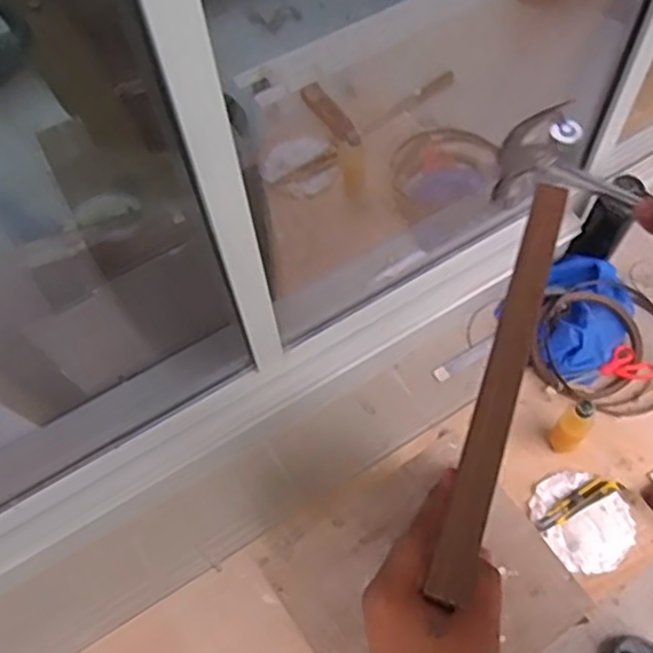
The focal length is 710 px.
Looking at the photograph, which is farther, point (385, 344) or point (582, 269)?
point (582, 269)

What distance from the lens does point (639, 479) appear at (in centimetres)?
129.5

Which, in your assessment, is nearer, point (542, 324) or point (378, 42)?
point (542, 324)

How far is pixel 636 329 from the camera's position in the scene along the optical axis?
4.593 ft

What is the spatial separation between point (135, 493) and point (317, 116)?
38.53 inches

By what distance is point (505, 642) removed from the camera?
36.29 inches

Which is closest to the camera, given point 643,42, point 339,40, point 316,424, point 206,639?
point 643,42

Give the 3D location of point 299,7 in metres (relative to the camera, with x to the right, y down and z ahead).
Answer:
(-0.071, -0.843, 1.864)

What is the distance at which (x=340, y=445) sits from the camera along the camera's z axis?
4.471 ft

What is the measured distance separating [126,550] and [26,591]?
168 millimetres

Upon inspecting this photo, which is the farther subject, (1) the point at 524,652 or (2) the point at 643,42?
(2) the point at 643,42

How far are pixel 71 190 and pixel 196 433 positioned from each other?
1.760ft

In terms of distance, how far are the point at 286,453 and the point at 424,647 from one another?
3.101 ft

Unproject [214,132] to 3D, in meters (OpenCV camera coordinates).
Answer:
(-0.118, -0.205, 0.745)

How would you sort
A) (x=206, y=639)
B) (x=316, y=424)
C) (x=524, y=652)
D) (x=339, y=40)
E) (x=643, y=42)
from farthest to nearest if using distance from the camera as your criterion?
(x=339, y=40)
(x=316, y=424)
(x=206, y=639)
(x=643, y=42)
(x=524, y=652)

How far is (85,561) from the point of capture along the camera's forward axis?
47.89 inches

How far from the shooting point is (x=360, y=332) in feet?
4.069

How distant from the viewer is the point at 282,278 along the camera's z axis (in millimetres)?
1522

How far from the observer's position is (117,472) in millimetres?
1234

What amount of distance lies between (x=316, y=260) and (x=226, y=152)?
0.772m

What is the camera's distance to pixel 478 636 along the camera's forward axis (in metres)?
0.390

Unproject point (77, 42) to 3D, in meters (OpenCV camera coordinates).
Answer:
(-0.656, -0.747, 1.857)

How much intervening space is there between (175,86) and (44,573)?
89.4cm
